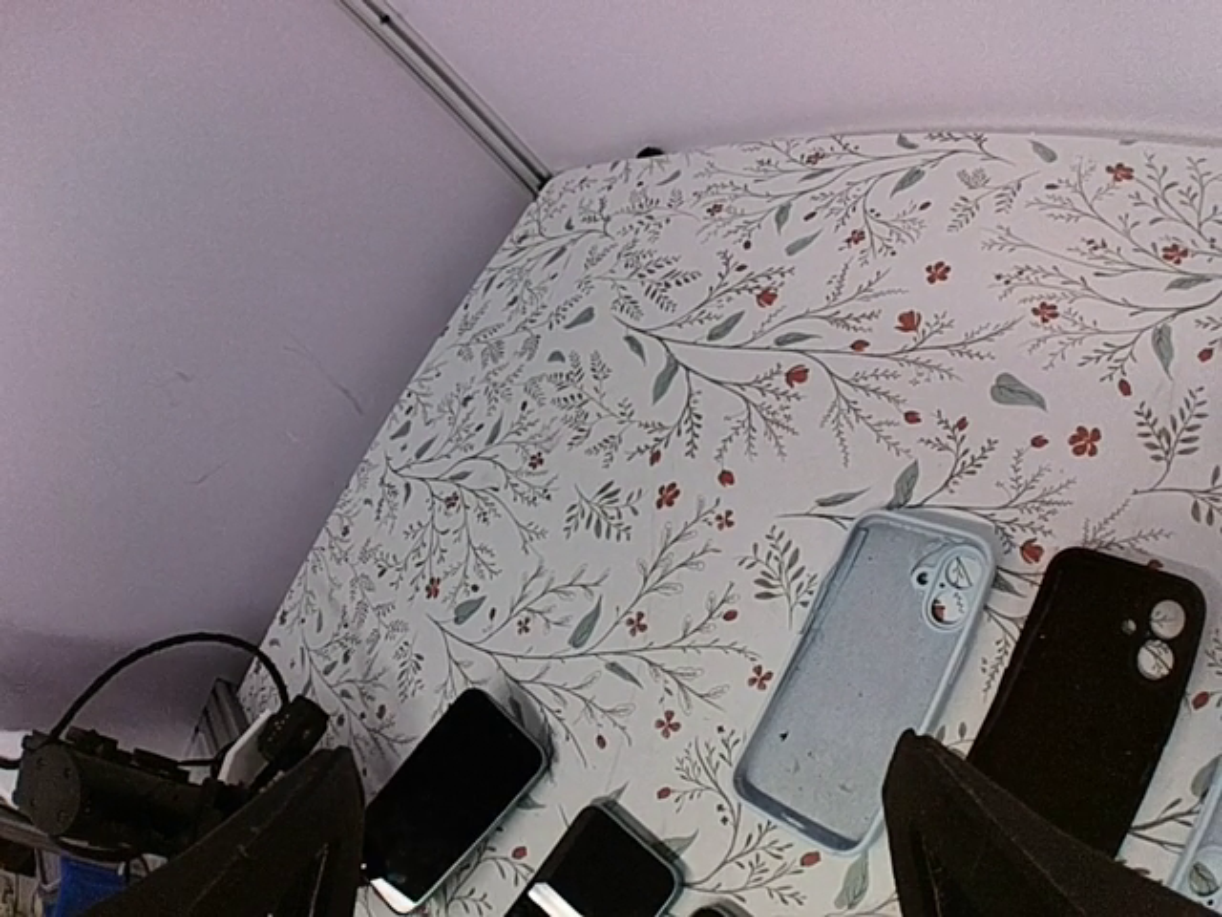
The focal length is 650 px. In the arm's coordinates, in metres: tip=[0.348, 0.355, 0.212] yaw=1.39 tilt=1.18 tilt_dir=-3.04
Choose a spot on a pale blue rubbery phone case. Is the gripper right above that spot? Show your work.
Pale blue rubbery phone case: at (875, 660)
Spot straight below the gripper: (898, 819)
Offset right in the picture ≈ 0.002 m
Offset up in the picture ≈ 0.073 m
Picture right, in the arm's axes = (cos(yaw), sin(yaw)) = (cos(1.39), sin(1.39)) = (0.180, 0.984)
Picture up, in the arm's axes = (-sin(yaw), cos(yaw)) = (-0.984, 0.180)
Move = offset right × picture right + offset up × picture up = 0.002 × (0.180, 0.984) + 0.073 × (-0.984, 0.180) = (-0.071, 0.015) m
Target = tip + move = (0.348, 0.355) + (-0.071, 0.015) = (0.277, 0.370) m
Distance to move = √((-0.071)² + 0.015²) = 0.073 m
Lined up (within 0.02 m)? 0.073 ≥ 0.02, so no
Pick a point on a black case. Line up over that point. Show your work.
Black case: at (1075, 730)
Spot straight below the gripper: (898, 819)
Offset right in the picture ≈ 0.080 m
Offset up in the picture ≈ 0.016 m
Picture right, in the arm's axes = (cos(yaw), sin(yaw)) = (cos(1.39), sin(1.39)) = (0.180, 0.984)
Picture up, in the arm's axes = (-sin(yaw), cos(yaw)) = (-0.984, 0.180)
Move = offset right × picture right + offset up × picture up = 0.080 × (0.180, 0.984) + 0.016 × (-0.984, 0.180) = (-0.001, 0.082) m
Target = tip + move = (0.348, 0.355) + (-0.001, 0.082) = (0.347, 0.437) m
Distance to move = √((-0.001)² + 0.082²) = 0.082 m
Already lined up (within 0.02 m)? 0.082 ≥ 0.02, so no
